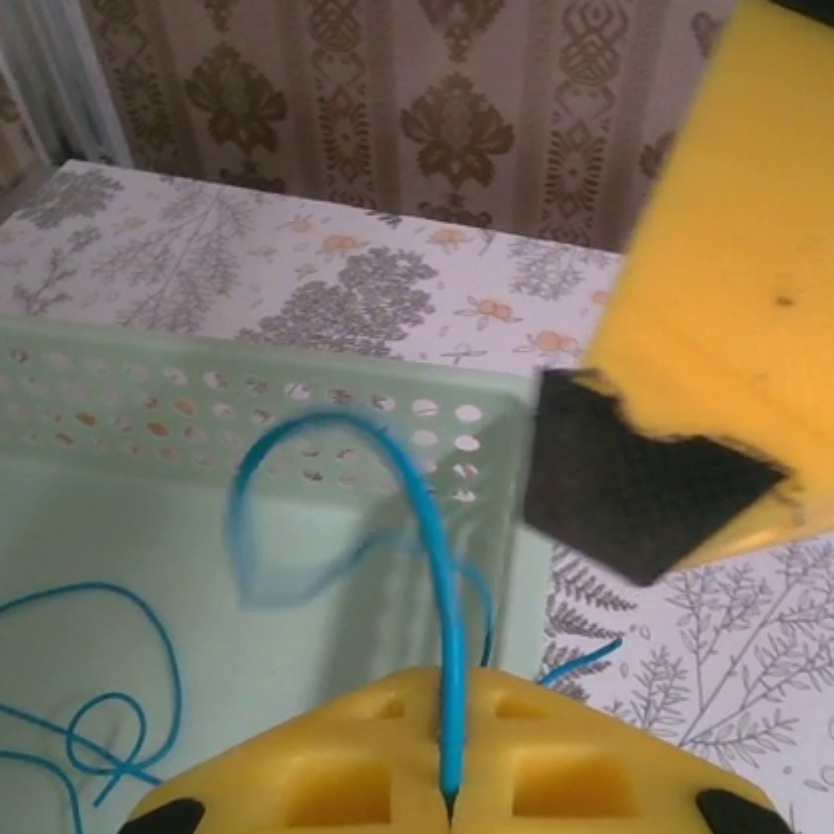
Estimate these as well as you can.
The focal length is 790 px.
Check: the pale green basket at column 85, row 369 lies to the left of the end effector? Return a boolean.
True
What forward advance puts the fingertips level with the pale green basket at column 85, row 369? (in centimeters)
19cm.
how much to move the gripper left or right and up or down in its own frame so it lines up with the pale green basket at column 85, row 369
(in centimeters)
Left: 13cm, down: 3cm.
